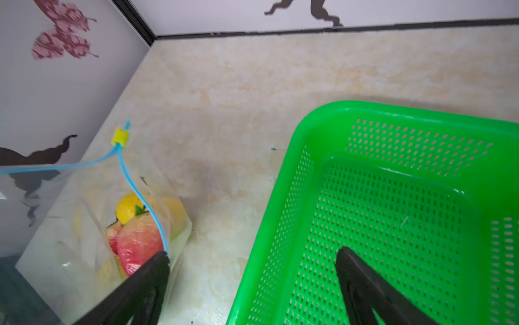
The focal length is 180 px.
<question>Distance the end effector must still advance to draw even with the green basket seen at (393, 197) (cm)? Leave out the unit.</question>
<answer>14.2</answer>
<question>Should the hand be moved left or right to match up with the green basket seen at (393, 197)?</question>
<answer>right</answer>
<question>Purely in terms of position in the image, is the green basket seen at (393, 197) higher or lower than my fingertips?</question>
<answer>higher</answer>
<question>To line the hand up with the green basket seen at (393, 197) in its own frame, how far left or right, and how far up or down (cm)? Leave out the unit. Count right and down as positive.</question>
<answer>(20.5, 8.1)</answer>
